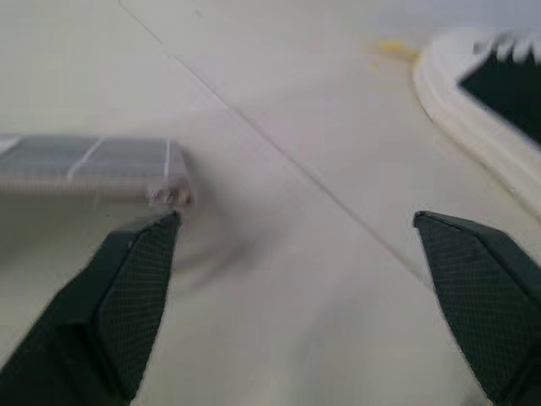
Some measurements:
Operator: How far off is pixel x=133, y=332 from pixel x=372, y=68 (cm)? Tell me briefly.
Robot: The distance from pixel x=372, y=68 to pixel x=133, y=332 is 37.9 cm.
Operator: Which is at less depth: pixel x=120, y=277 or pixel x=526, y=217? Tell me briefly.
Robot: Between pixel x=120, y=277 and pixel x=526, y=217, the one more in the foreground is pixel x=120, y=277.
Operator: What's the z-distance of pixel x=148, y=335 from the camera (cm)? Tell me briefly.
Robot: The estimated depth of pixel x=148, y=335 from the camera is 7.4 cm.
